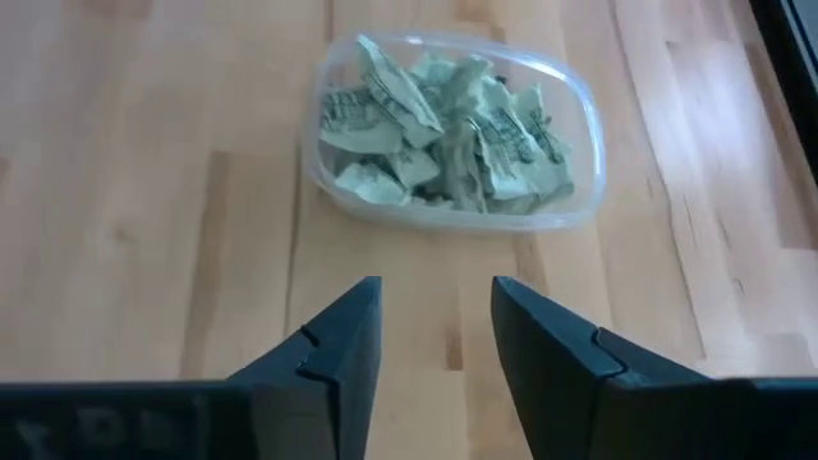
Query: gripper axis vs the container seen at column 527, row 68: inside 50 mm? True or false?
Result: False.
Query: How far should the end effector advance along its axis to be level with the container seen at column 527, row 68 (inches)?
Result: About 5.6 in along the axis.
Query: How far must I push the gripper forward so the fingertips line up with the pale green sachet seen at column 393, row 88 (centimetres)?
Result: Approximately 10.5 cm.
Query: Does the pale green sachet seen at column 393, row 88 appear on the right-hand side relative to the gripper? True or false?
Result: False.
